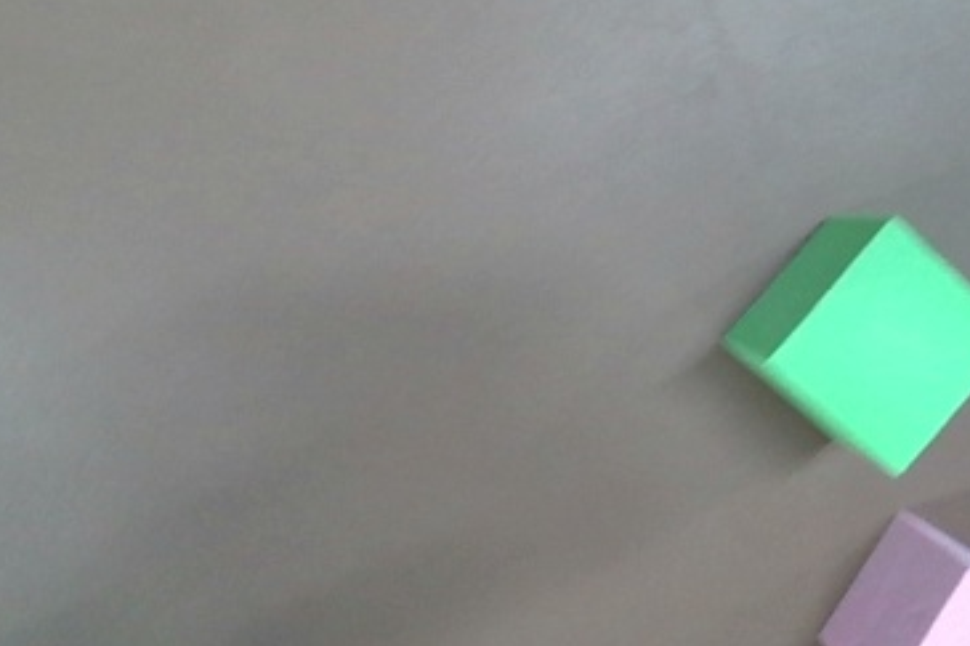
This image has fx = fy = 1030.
1. how wide would u say the green cube is
Roughly is fine.
78 mm
